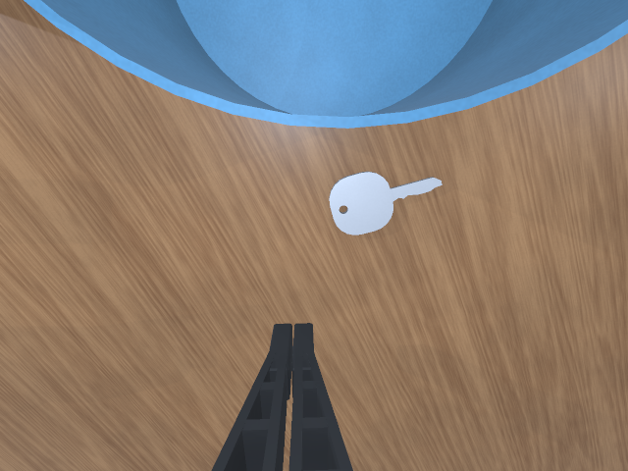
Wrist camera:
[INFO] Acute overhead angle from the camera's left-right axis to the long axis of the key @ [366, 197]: 16°
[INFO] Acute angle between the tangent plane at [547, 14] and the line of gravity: 5°
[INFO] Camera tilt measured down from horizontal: 71°
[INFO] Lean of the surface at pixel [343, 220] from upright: 90°
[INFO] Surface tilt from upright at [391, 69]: 90°
